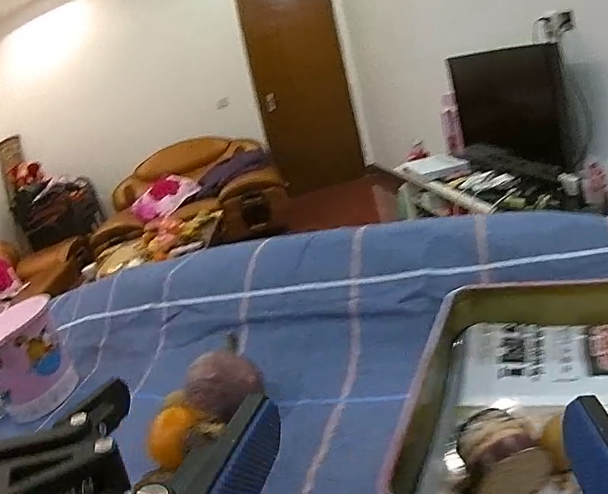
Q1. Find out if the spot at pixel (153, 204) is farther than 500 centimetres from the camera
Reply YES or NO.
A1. NO

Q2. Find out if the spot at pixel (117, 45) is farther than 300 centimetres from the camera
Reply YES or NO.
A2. YES

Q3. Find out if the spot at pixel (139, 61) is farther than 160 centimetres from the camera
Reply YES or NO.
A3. YES

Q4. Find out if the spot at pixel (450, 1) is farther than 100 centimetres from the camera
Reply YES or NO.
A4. YES

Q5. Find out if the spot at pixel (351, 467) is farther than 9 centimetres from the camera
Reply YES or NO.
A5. YES

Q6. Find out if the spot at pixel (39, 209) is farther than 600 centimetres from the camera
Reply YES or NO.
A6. NO

